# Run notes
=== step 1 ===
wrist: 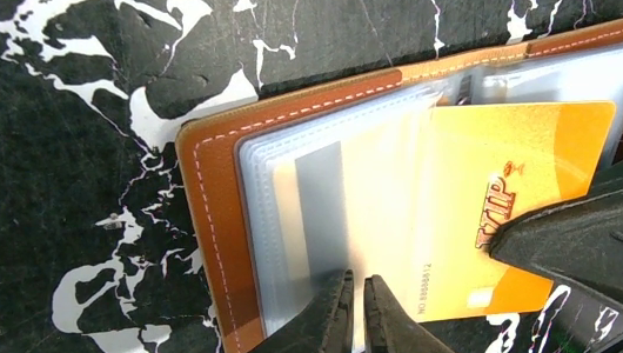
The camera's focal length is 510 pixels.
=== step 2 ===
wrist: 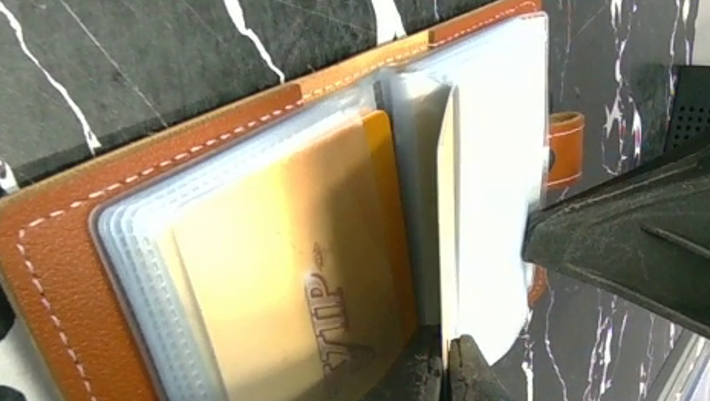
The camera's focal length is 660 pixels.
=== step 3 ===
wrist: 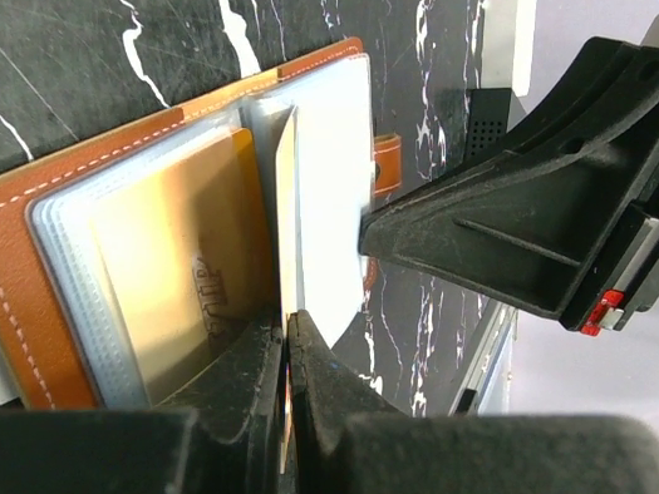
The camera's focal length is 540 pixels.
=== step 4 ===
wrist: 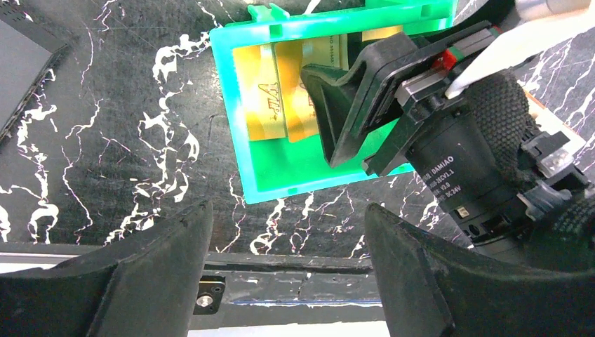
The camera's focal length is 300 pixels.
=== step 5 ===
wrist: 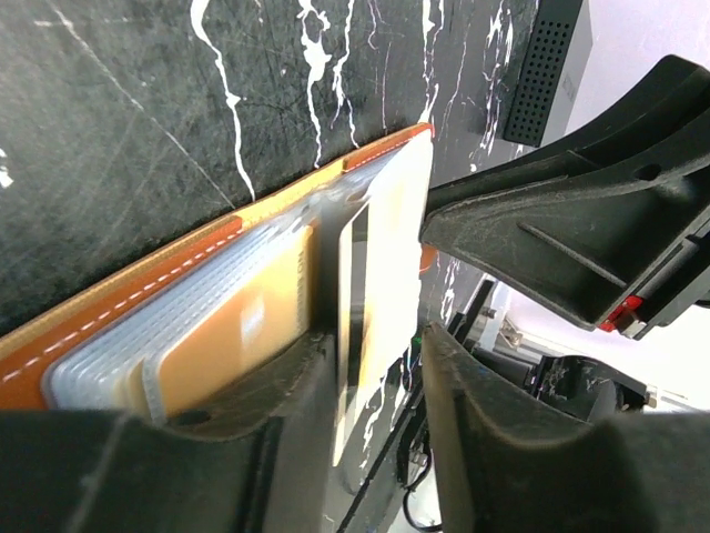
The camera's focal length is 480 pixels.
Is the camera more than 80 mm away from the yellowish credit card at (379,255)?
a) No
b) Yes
b) Yes
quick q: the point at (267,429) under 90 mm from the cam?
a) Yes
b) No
a) Yes
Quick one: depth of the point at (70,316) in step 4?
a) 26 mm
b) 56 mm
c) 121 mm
b) 56 mm
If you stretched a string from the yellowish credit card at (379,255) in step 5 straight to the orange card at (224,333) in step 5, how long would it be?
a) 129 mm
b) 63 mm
b) 63 mm
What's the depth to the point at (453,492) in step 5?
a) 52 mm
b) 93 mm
b) 93 mm
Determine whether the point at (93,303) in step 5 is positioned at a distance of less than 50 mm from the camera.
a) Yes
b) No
b) No
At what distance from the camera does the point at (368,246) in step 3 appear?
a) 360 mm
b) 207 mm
b) 207 mm
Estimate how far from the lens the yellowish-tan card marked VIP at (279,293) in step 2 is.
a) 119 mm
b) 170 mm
a) 119 mm
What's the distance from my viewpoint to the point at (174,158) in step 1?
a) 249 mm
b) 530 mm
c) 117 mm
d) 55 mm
c) 117 mm
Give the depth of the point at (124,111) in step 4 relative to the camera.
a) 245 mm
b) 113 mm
a) 245 mm
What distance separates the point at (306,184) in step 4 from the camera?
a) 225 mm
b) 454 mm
a) 225 mm
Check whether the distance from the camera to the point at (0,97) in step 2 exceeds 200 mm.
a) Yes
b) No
b) No
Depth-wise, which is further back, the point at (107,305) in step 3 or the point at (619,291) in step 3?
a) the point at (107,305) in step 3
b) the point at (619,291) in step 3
b) the point at (619,291) in step 3
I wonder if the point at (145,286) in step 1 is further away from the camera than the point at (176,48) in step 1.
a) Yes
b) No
a) Yes
